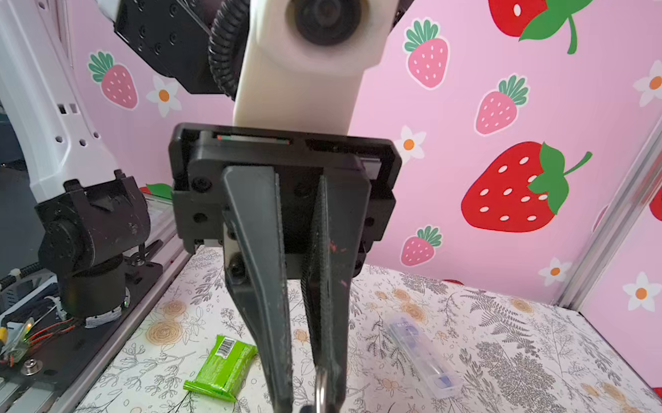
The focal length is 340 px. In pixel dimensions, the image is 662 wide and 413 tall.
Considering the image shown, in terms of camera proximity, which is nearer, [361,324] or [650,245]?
[361,324]

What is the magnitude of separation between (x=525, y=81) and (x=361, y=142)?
1.781ft

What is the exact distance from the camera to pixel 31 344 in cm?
30.5

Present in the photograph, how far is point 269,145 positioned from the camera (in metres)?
0.142

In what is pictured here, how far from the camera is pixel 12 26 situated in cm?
27.5

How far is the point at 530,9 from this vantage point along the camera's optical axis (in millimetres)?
547

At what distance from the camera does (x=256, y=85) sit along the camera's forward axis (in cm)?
13.3

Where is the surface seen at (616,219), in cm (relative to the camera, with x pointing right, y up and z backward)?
(51.8, -2.5, -62.8)

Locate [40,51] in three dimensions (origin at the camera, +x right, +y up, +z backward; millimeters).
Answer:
(-248, 123, -289)

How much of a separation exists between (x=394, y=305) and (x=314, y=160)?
43.8 centimetres

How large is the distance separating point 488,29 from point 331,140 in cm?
52.5

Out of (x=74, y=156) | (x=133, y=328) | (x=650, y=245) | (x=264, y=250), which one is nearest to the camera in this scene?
(x=264, y=250)

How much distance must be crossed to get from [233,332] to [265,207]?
1.087 feet

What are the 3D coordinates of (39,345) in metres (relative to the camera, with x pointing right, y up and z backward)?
(-0.289, -0.129, -0.314)

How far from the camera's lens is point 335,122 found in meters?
0.153

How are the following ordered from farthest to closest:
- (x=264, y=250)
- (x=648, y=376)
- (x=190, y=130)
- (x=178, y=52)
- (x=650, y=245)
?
1. (x=650, y=245)
2. (x=648, y=376)
3. (x=178, y=52)
4. (x=190, y=130)
5. (x=264, y=250)

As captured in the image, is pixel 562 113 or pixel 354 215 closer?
pixel 354 215

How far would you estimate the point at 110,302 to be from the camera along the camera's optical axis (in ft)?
1.175

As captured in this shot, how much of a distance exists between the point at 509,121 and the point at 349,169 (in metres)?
0.563

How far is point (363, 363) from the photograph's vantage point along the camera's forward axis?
408mm

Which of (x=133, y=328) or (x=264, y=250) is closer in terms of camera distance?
(x=264, y=250)

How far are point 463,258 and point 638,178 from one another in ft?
1.027

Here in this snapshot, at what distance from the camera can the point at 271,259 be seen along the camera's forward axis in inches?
4.42
